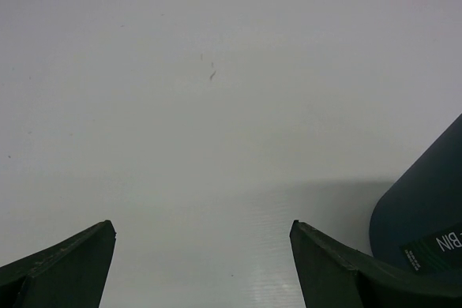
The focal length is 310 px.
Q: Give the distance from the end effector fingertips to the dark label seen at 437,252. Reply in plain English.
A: Straight-line range from the fingertips to the dark label seen at 437,252: 166 mm.
